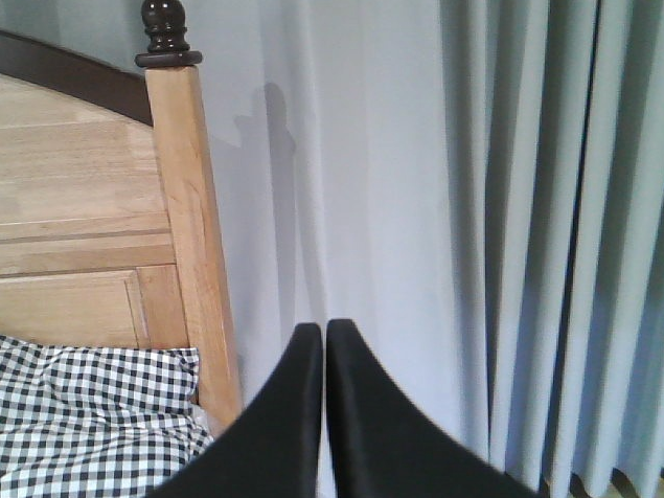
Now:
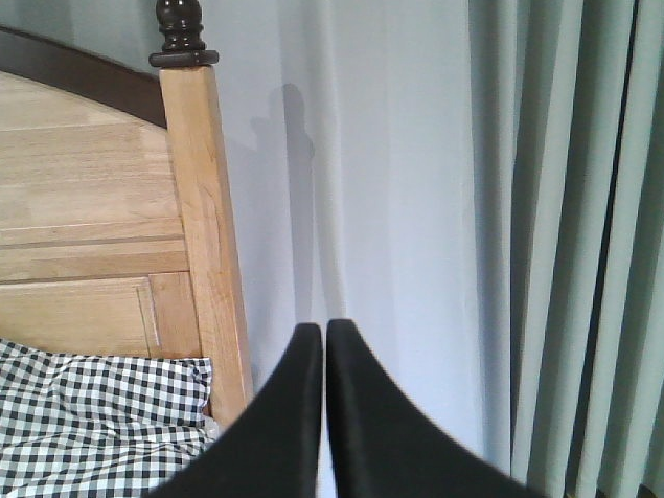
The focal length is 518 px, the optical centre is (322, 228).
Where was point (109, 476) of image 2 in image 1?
[100, 459]
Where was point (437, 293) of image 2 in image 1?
[415, 283]
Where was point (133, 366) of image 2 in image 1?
[122, 357]
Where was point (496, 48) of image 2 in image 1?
[468, 49]
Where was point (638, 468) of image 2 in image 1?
[611, 452]
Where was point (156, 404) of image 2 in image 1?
[145, 392]
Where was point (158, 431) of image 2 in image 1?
[147, 418]
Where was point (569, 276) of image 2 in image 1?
[541, 267]
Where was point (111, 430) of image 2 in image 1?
[101, 418]
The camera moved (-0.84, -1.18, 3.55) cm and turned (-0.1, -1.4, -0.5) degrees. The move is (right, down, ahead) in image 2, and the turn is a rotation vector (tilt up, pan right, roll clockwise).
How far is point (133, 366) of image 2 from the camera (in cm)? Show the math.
In image 1: (122, 357)
Lens distortion: small
With the camera's turn undone = (122, 357) rotated by (0.1, 1.4, 0.5) degrees = (135, 353)
Parallax in y = 353 - 366 = -13 px
Pixels from centre = 353 - 228 = 125 px
Depth = (focal length * move down - pixels from centre * move ahead) / parallax = (518 * (-1.18) - 125 * 3.55) / (-13) = (-611.24 - 443.75) / (-13) = -1054.99 / (-13) = 81.2 cm
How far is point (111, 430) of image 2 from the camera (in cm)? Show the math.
In image 1: (101, 418)
Lens distortion: small
With the camera's turn undone = (101, 418) rotated by (0.1, 1.4, 0.5) degrees = (114, 413)
Parallax in y = 413 - 430 = -17 px
Pixels from centre = 413 - 228 = 185 px
Depth = (focal length * move down - pixels from centre * move ahead) / parallax = (518 * (-1.18) - 185 * 3.55) / (-17) = (-611.24 - 656.75) / (-17) = -1267.99 / (-17) = 74.6 cm
